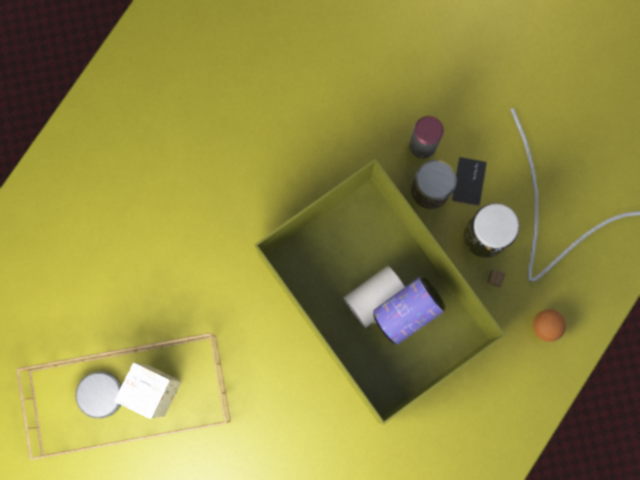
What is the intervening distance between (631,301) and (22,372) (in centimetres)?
113.8

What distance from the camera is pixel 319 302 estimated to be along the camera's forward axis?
7.110ft

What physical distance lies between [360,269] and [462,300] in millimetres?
198

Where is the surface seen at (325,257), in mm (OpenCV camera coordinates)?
(10, 33, 2178)

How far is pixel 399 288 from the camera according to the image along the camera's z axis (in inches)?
81.83

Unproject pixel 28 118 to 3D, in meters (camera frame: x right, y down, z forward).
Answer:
(-0.766, -0.319, 3.060)

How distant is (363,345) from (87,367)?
51.2cm

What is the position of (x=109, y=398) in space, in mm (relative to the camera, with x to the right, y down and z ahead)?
(-382, 288, 2112)

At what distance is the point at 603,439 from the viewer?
294.8 centimetres

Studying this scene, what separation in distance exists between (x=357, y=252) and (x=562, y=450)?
106.7 cm

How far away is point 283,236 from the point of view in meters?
2.125

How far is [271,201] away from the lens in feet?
7.204

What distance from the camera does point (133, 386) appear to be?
196.5cm

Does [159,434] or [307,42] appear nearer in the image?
[159,434]

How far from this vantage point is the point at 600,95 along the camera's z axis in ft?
7.291

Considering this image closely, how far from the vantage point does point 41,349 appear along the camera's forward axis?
2.159 m

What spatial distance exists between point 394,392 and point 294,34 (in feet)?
2.321

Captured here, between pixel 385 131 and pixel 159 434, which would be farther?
pixel 385 131

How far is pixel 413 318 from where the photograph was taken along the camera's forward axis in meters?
2.012

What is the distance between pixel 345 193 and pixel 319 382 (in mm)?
352

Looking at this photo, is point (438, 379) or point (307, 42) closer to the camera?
point (438, 379)
